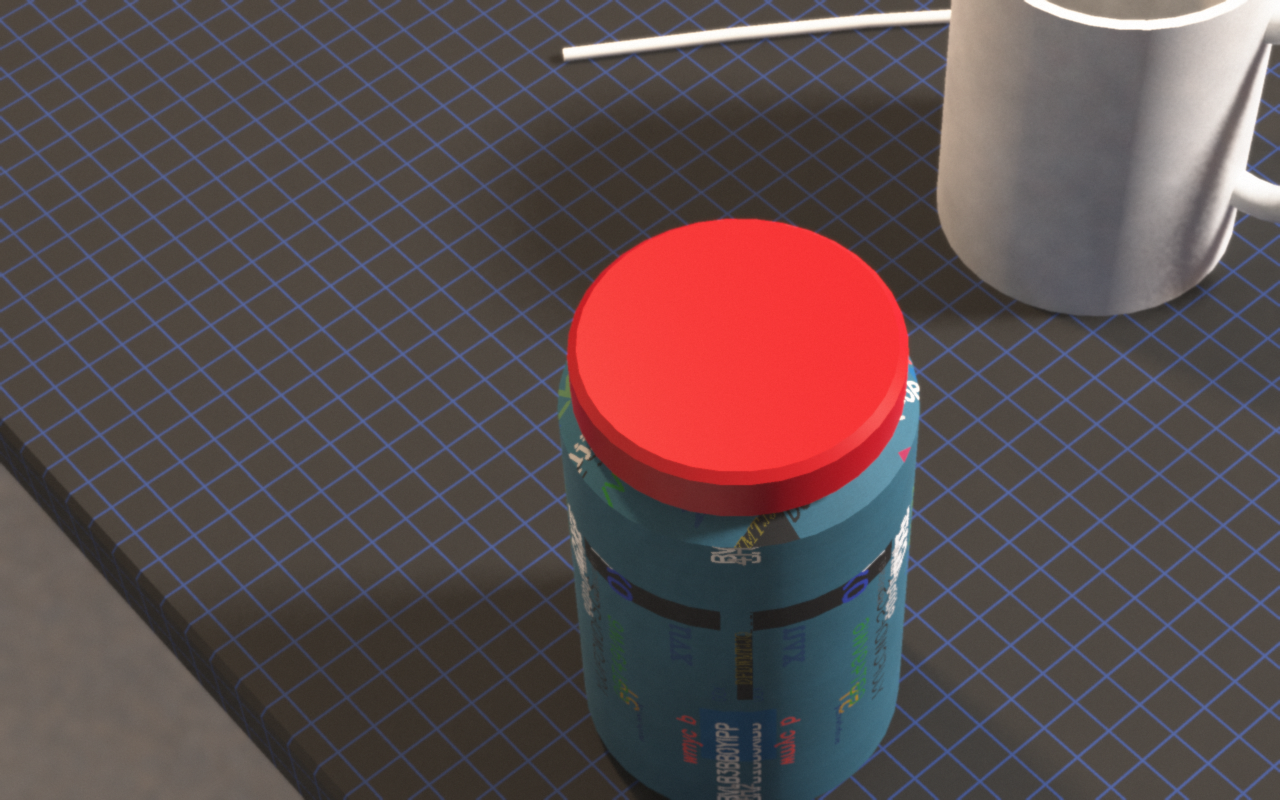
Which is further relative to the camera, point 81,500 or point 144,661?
point 144,661

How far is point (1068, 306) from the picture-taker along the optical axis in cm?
74.0

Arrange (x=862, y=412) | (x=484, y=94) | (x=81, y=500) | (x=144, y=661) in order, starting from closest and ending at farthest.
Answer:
(x=862, y=412), (x=81, y=500), (x=484, y=94), (x=144, y=661)

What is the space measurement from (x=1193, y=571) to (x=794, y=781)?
5.04 inches

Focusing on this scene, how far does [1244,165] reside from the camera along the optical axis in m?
0.731

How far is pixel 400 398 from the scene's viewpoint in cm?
73.3

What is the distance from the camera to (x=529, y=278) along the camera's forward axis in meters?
0.758

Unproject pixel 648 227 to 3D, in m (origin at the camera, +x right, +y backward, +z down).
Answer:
(0.002, -0.768, -0.050)

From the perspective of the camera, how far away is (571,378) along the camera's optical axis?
0.560 meters

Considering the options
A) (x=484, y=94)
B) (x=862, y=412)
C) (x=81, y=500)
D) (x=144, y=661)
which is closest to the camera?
(x=862, y=412)

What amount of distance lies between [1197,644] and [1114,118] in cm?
13.6

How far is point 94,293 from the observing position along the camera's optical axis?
76.0cm

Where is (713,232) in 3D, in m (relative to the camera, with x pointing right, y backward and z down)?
(0.016, -0.581, -0.037)

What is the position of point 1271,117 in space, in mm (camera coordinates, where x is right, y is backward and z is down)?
(186, -785, -83)

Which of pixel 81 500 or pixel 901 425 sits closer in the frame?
pixel 901 425

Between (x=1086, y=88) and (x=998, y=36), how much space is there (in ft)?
0.086

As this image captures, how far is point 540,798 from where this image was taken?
0.655m

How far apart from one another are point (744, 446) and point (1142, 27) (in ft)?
0.593

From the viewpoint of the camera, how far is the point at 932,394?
2.386 feet

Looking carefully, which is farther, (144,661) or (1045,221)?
(144,661)

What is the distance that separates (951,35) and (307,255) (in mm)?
195

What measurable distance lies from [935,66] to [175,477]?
26.1cm

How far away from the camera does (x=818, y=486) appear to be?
0.548 m
